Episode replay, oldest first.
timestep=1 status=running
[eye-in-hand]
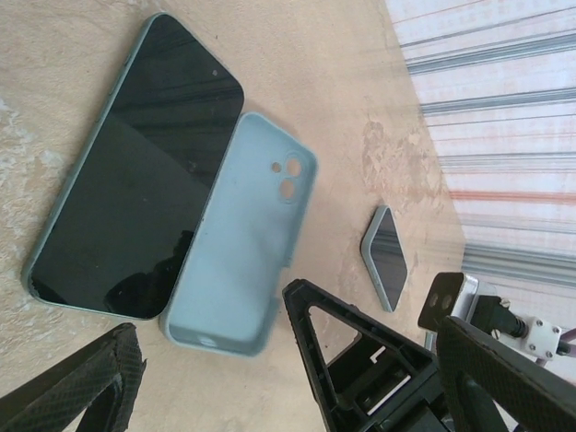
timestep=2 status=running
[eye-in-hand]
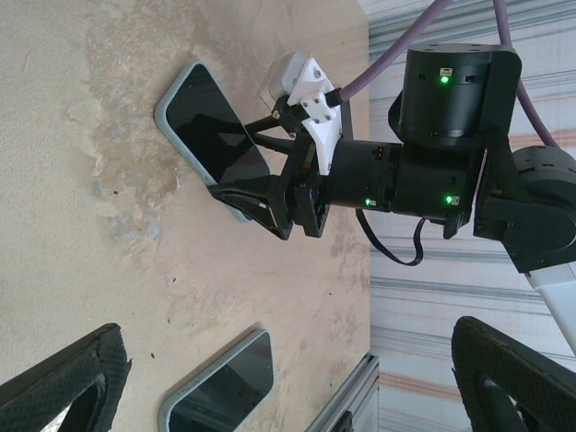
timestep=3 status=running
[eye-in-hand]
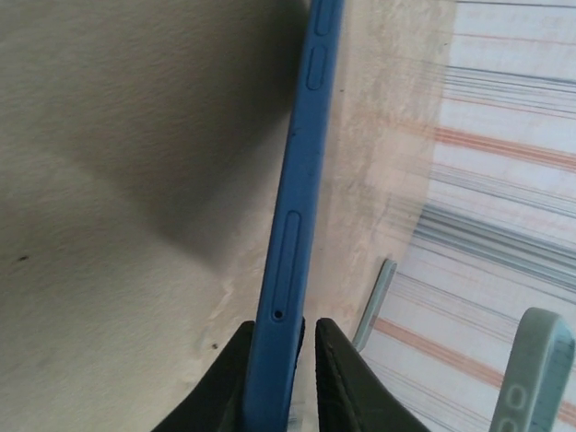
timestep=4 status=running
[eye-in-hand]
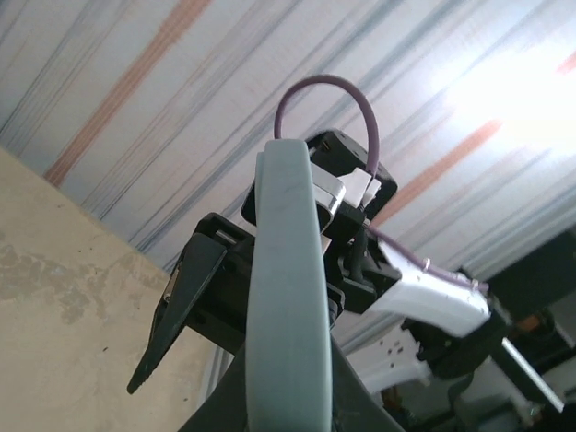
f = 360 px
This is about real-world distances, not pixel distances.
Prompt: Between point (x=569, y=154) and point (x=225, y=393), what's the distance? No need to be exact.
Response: Approximately 88 centimeters.

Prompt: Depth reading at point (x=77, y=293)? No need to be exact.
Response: Approximately 54 centimeters.

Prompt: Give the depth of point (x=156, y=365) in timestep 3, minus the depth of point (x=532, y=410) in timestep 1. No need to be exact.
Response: 6 centimeters.

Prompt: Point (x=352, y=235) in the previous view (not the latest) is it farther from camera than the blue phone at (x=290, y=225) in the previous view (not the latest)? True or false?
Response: True.

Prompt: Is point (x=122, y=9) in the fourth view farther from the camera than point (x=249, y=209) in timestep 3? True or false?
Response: True.

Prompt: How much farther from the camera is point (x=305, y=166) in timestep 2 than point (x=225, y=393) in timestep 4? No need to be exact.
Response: 21 centimeters.

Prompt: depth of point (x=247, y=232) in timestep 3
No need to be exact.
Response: Approximately 14 centimeters.

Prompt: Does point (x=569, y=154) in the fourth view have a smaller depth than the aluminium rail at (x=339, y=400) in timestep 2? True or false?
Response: False.

